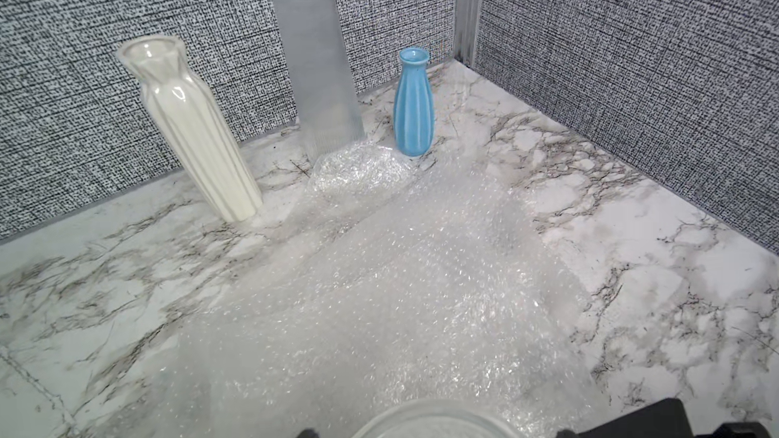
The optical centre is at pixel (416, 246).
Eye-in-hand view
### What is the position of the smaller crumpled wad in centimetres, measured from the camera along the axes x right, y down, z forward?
-9.6, -11.1, 46.9

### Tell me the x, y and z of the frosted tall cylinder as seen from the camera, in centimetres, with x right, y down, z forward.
-13.1, -20.9, 39.2

